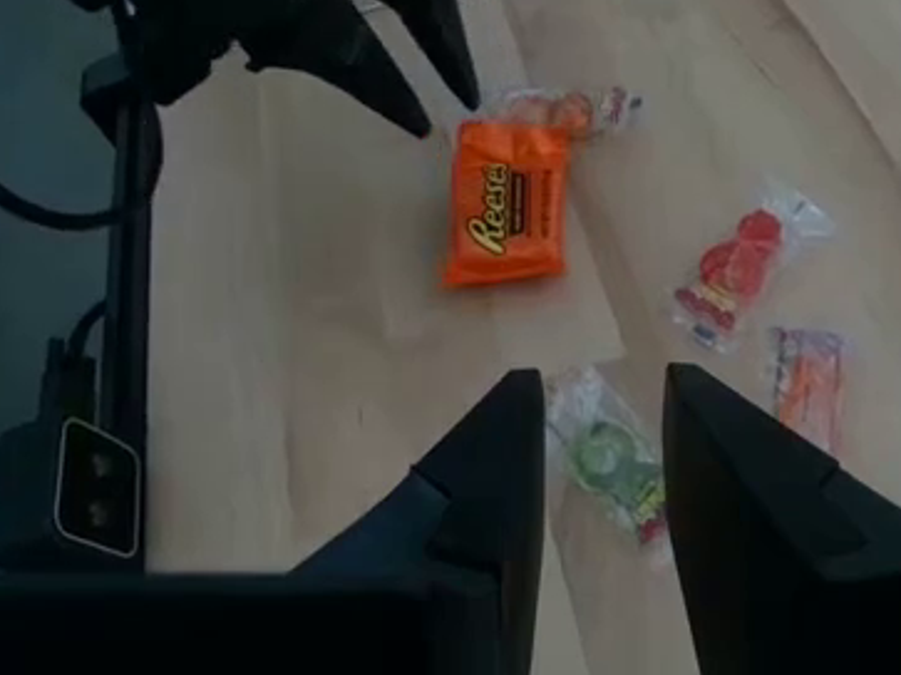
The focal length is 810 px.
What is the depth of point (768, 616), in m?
0.07
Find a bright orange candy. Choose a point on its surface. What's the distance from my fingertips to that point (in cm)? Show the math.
Where the fingertips would meet: at (584, 394), depth: about 10.9 cm
Bright orange candy: at (510, 165), depth: about 35.1 cm
Ahead = object depth - fingertip depth = 35.1 - 10.9 = 24.2 cm
Right of the fingertips: about -0.9 cm
Down from the fingertips: about -5.8 cm
Total distance = sqrt(ahead^2 + right^2 + down^2) = sqrt(24.2^2 + (-0.9)^2 + (-5.8)^2) = 24.9 cm
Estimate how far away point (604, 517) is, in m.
0.28
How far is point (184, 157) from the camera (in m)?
0.41
